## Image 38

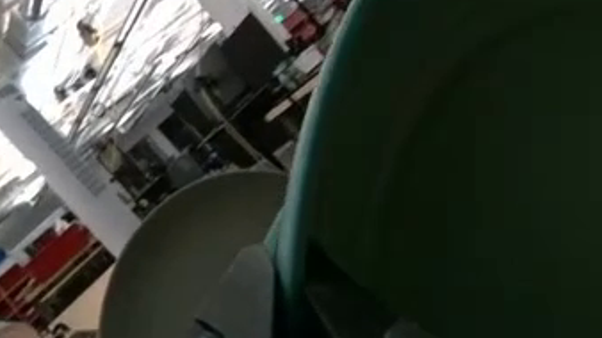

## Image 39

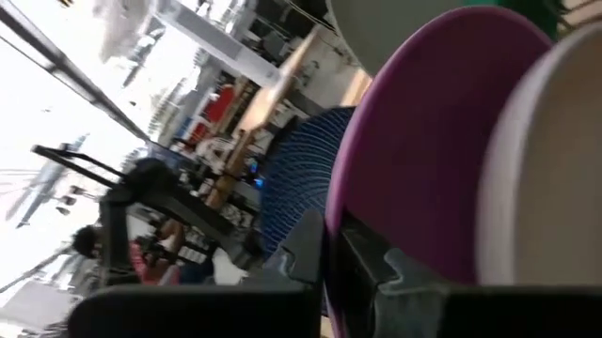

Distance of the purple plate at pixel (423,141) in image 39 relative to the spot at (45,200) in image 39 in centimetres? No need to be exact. roughly 476cm
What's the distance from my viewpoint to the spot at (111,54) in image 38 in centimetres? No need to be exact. roughly 494cm
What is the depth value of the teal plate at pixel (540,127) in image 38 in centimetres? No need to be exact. roughly 16cm
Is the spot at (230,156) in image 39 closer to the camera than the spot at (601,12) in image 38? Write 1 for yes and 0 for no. 0
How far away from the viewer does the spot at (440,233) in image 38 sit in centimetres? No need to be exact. roughly 15cm
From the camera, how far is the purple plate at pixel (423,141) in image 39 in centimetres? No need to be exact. roughly 14cm
